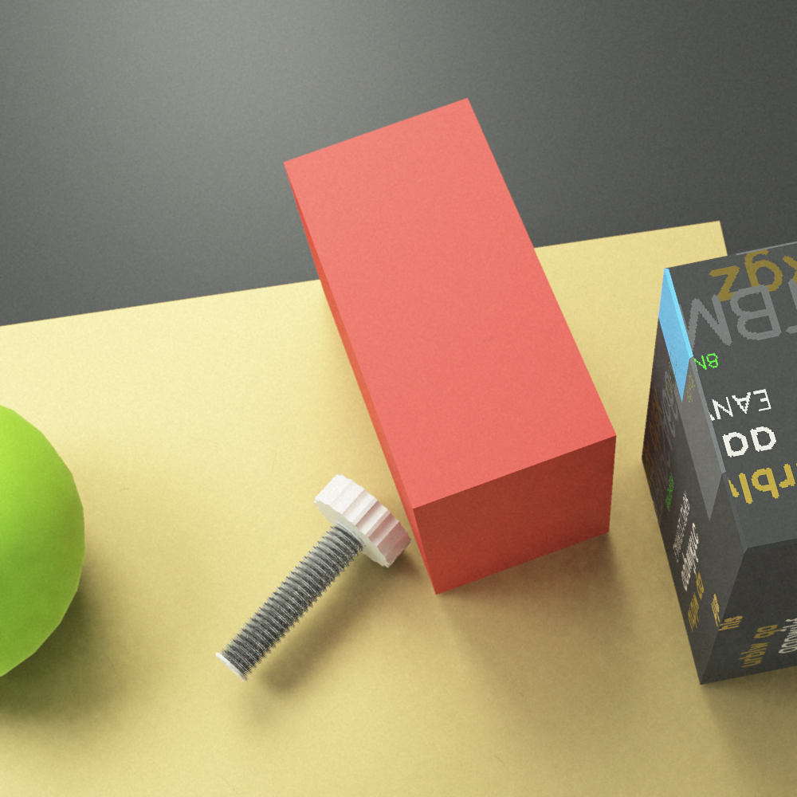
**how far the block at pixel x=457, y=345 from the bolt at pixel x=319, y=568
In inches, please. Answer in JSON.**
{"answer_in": 3.2}

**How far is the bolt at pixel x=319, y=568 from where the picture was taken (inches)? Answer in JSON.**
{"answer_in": 17.3}

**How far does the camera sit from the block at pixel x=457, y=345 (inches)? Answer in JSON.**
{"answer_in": 15.8}

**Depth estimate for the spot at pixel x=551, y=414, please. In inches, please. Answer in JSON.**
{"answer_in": 15.4}

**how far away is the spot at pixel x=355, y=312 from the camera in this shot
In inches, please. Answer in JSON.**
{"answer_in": 16.0}

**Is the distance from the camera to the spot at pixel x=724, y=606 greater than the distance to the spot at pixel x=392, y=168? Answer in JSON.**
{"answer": false}

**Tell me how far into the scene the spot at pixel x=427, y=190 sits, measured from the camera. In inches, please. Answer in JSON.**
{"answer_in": 16.5}

